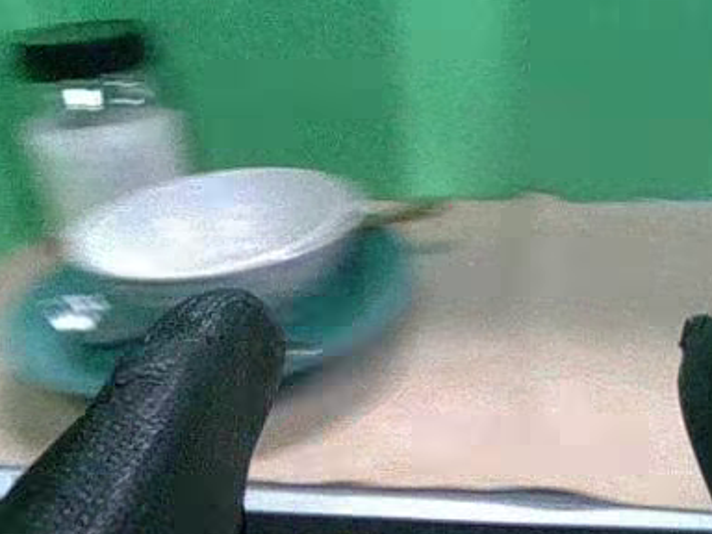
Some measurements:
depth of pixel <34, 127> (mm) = 532
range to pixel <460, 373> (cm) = 36
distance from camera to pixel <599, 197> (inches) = 22
